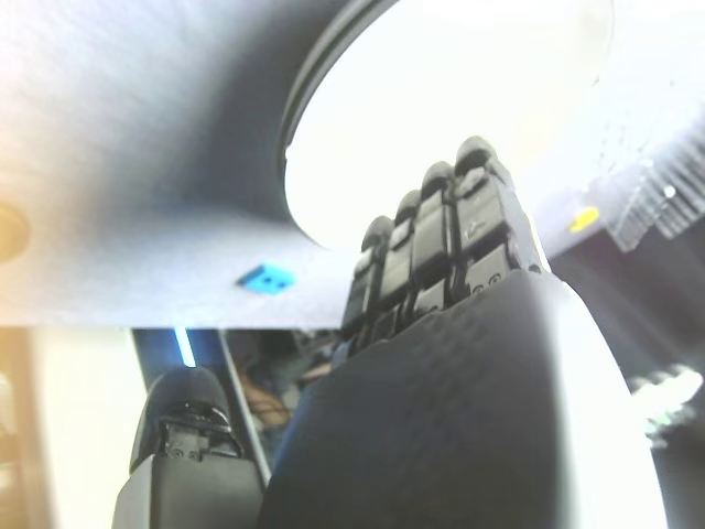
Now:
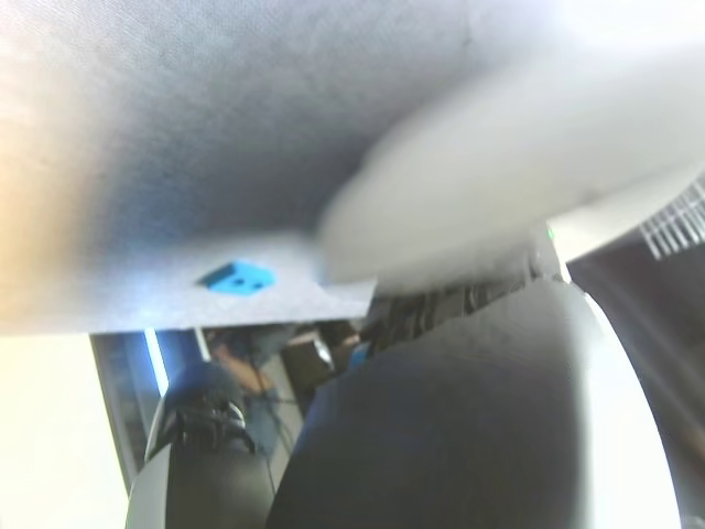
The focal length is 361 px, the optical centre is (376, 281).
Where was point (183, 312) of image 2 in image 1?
[223, 311]
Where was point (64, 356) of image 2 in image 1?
[114, 372]
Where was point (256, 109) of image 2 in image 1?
[279, 143]
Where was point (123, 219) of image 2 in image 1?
[191, 224]
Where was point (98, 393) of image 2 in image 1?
[144, 404]
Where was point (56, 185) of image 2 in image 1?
[155, 198]
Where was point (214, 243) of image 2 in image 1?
[249, 245]
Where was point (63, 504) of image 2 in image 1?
[116, 501]
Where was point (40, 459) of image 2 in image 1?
[96, 461]
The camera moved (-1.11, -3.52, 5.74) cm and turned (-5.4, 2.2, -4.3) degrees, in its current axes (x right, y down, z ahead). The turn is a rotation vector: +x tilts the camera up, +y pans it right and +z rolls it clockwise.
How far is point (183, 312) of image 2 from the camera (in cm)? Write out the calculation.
In image 1: (223, 311)
Lens distortion: small
With the camera's turn undone = (223, 311) rotated by (5.4, -2.2, 4.3) degrees = (206, 265)
Disparity in y = 265 - 312 = -47 px
Pixels from centre = 265 - 281 = -16 px
Depth = (focal length * move down - pixels from centre * move ahead) / disparity = (361 * (-3.52) - (-16) * 5.74) / (-47) = (-1270.72 - (-91.84)) / (-47) = -1178.88 / (-47) = 25.1 cm
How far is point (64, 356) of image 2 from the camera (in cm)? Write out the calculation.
In image 1: (114, 372)
Lens distortion: small
With the camera's turn undone = (114, 372) rotated by (5.4, -2.2, 4.3) degrees = (92, 318)
Disparity in y = 318 - 356 = -38 px
Pixels from centre = 318 - 281 = 37 px
Depth = (focal length * move down - pixels from centre * move ahead) / disparity = (361 * (-3.52) - 37 * 5.74) / (-38) = (-1270.72 - 212.38) / (-38) = -1483.1 / (-38) = 39.0 cm
